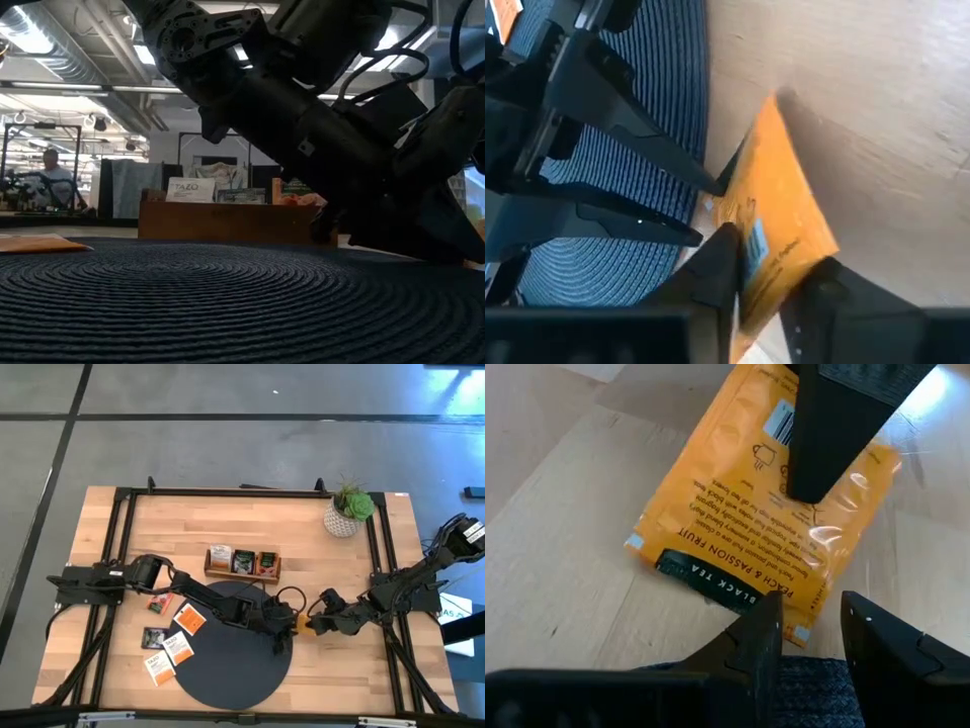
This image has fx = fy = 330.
Is the orange tea sachet seen at (739, 516) positioned to the left or right of the gripper in this frame?
My answer: left.
Compute the depth of the orange tea sachet seen at (739, 516) in camera coordinates.
It's 0.110m away.
